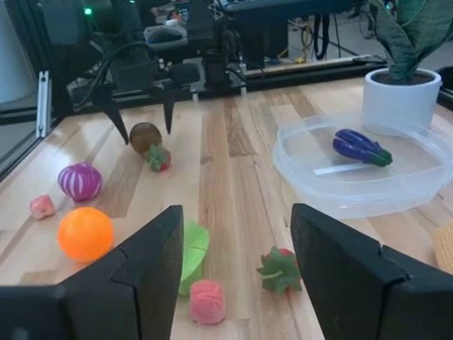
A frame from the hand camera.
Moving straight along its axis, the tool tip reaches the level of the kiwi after fifteen inches.
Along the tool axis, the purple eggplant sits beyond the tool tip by eleven inches.
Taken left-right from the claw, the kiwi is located four inches to the left.
